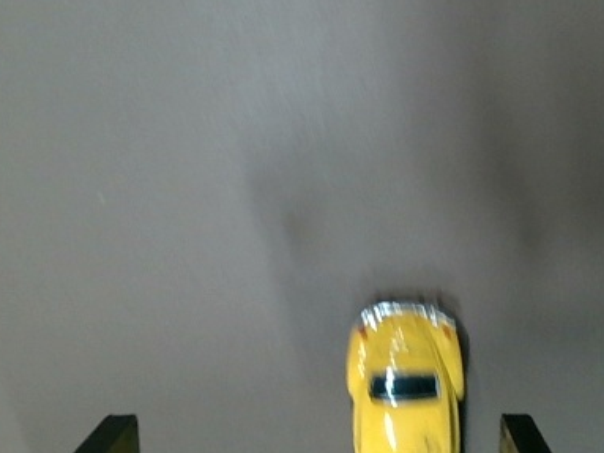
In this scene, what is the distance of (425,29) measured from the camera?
0.205 m

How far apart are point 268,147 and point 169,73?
0.148 ft

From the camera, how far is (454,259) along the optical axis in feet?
0.736

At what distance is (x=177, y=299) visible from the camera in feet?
0.818

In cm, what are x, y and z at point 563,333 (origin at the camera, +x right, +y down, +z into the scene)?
(9.9, 4.1, 22.4)

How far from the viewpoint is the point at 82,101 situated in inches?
9.23

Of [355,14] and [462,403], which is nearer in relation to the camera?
[355,14]

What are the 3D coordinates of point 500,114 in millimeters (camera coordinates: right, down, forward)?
(70, -39, 207)

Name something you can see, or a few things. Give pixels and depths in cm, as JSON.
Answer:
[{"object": "car", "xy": [406, 431], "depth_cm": 22.3}]

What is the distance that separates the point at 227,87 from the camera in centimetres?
22.3

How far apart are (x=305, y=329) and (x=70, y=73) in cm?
13.1

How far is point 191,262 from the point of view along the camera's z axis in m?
0.244

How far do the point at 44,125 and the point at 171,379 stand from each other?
0.367 feet

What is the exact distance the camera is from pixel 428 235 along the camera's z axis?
224 mm

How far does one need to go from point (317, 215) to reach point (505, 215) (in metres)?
0.069

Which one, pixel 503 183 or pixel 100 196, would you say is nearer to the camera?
pixel 503 183

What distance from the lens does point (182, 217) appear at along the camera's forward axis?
0.240 meters
